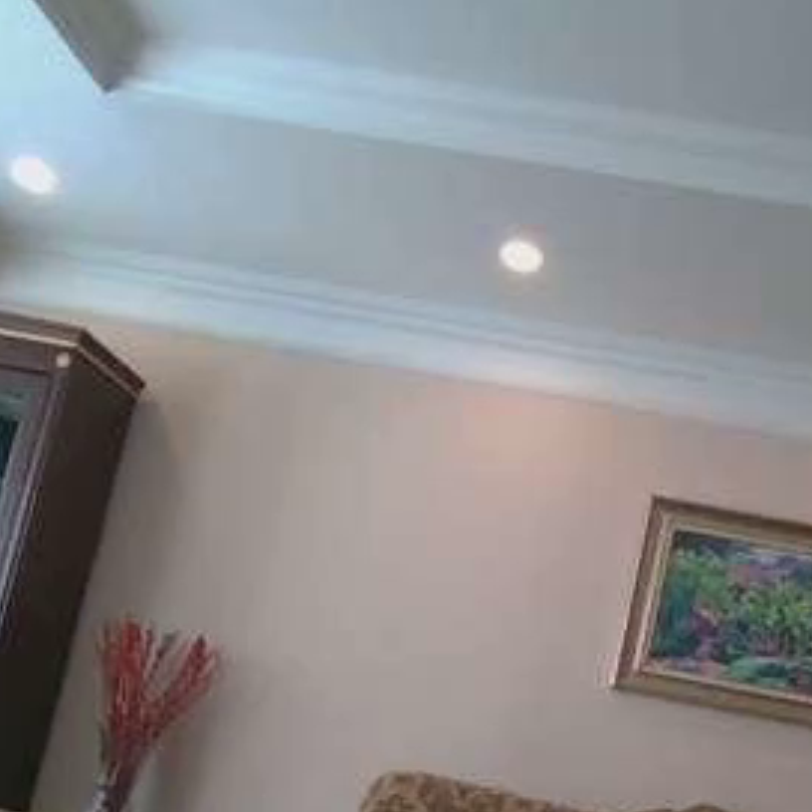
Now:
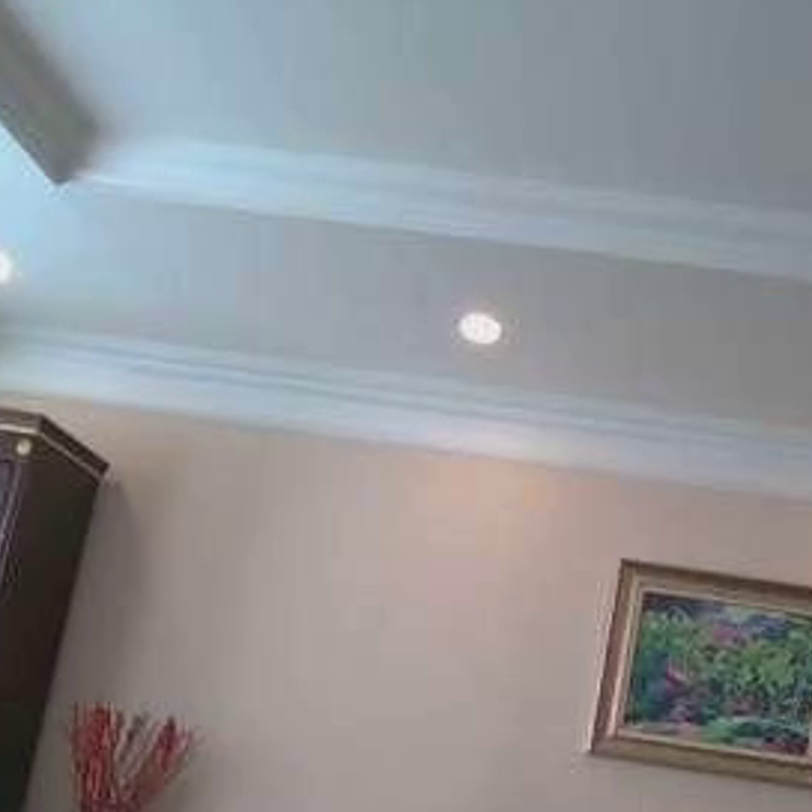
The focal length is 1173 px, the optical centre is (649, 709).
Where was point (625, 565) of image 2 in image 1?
[657, 502]
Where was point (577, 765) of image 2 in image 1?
[601, 698]
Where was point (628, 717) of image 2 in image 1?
[653, 654]
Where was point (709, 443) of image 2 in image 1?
[744, 383]
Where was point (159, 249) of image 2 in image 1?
[204, 163]
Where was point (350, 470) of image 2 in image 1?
[385, 397]
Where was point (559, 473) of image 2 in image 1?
[594, 407]
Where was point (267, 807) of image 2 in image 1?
[293, 729]
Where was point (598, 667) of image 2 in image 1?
[625, 602]
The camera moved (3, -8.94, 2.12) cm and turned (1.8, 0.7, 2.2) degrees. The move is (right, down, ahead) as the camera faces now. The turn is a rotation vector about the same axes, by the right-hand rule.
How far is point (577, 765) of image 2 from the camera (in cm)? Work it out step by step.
Same point in image 1: (601, 698)
Lens distortion: small
With the camera's turn undone = (601, 698) rotated by (-1.8, -0.7, -2.2) degrees = (587, 737)
Disparity in y = 737 − 765 = -28 px
Pixels from centre = 737 − 709 = 28 px
Depth = (focal length × move down − pixels from centre × move ahead) / disparity = (1173 × (-8.94) − 28 × 2.12) / (-28) = (-10486.62 − 59.36) / (-28) = -10545.98 / (-28) = 376.6 cm
